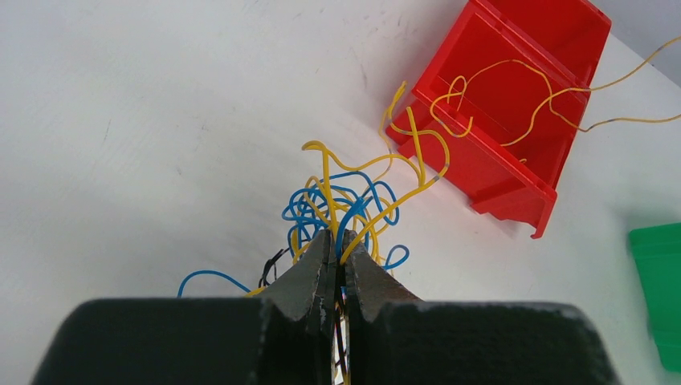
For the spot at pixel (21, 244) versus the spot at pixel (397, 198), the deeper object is the spot at pixel (397, 198).
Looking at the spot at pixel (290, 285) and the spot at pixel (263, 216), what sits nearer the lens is the spot at pixel (290, 285).
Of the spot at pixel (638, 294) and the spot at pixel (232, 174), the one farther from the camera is the spot at pixel (638, 294).
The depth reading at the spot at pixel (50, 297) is 22 centimeters.
